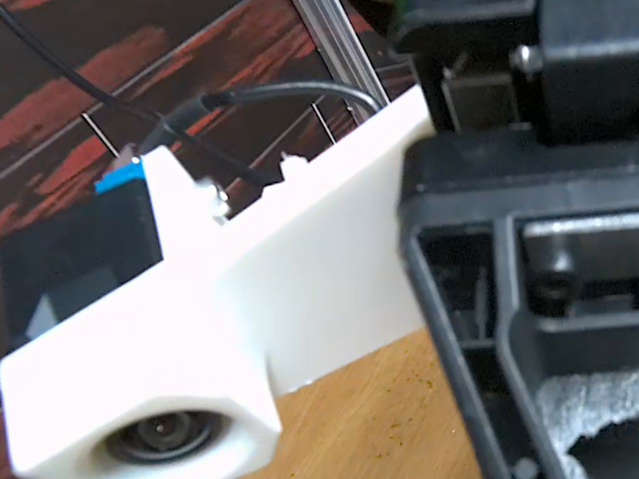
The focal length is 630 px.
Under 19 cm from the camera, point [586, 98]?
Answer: Yes.
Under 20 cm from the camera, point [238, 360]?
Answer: Yes.
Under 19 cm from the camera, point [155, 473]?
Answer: Yes.
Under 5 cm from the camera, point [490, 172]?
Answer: No.
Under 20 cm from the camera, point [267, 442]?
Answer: Yes.
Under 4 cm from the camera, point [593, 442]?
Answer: No.
